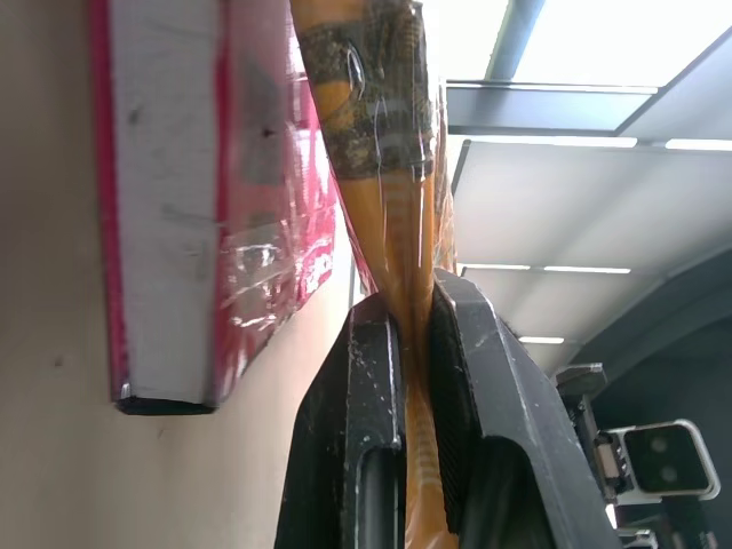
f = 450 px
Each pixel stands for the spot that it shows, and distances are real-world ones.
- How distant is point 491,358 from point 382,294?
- 2.2 cm
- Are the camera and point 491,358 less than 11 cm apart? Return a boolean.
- true
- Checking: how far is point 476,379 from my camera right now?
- 6.2 cm
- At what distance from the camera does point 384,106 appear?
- 7.2 cm
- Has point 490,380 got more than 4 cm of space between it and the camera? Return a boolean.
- true
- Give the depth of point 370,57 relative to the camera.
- 7.1 cm
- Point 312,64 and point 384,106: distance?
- 1.3 cm
